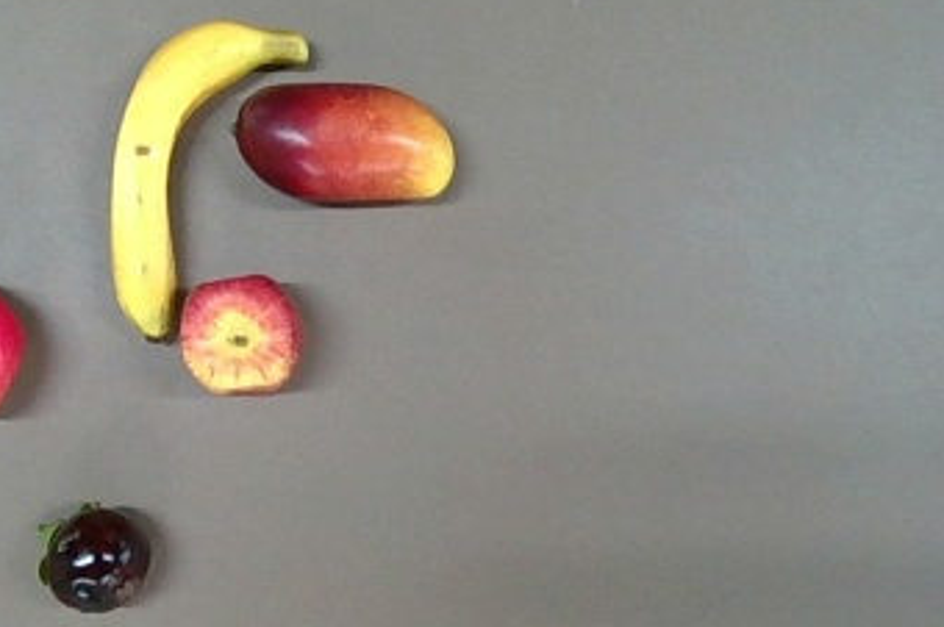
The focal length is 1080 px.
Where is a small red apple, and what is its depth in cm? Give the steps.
Pixel: (242, 323)
Edge pixels: (181, 335), (301, 335)
Span in the image = 301 - 181 = 120 px
Actual span ≈ 6.4 cm
Depth = focal length * actual span / span in the image = 1080 * 6.4 / 120 = 57.6 cm
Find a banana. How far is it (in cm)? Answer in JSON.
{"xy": [204, 59], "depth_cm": 60.0}
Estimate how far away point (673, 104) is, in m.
0.627
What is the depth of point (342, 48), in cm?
62.6
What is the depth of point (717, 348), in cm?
64.1
